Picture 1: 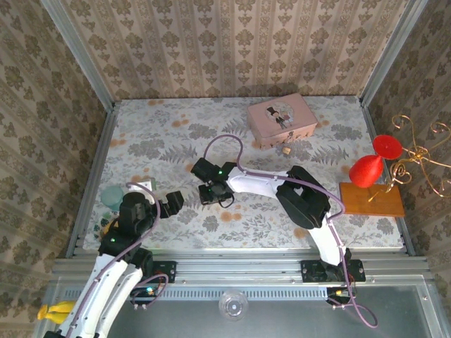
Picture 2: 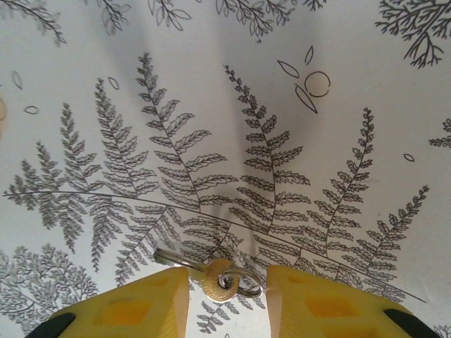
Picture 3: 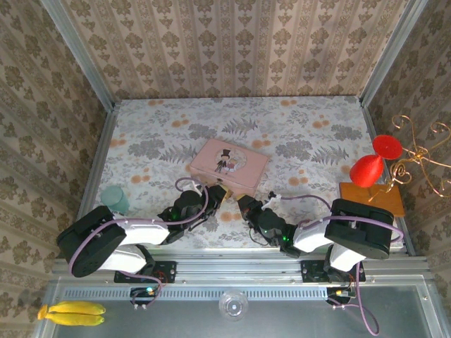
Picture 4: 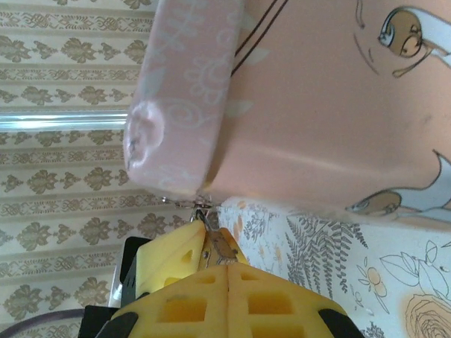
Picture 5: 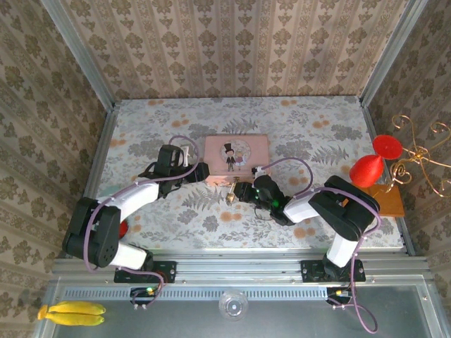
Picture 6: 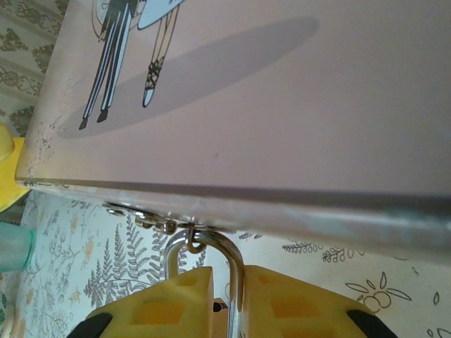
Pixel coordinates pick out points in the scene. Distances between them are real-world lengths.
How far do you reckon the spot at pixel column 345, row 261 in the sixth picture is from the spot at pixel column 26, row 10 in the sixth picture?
73.8 cm

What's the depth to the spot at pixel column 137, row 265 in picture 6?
20.2 cm

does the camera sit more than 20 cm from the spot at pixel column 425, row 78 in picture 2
nope

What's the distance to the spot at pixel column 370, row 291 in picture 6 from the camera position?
9.7 cm

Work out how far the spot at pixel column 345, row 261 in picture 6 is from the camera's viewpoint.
10.5 cm

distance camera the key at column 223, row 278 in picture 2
10.5 cm

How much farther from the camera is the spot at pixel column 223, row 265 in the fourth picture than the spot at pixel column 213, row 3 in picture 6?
3.8 cm

